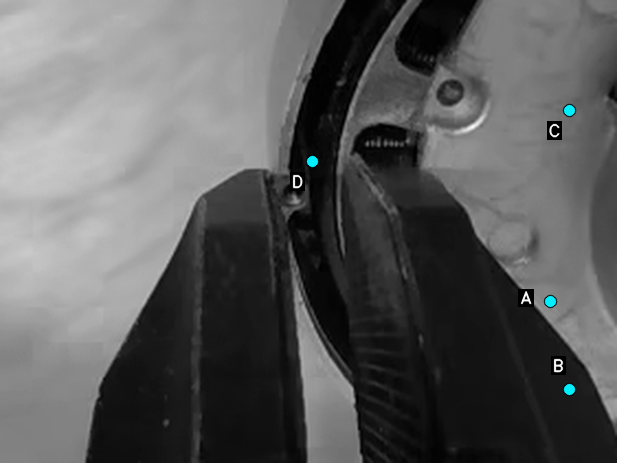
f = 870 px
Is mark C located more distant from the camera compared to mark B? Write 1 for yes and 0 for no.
1
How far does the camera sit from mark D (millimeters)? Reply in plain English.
I'd estimate 113 mm.
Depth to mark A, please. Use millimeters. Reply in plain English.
Around 101 mm.
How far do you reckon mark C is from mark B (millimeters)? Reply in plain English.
Around 39 mm, point to point.
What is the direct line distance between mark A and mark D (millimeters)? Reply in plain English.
Just about 33 mm.
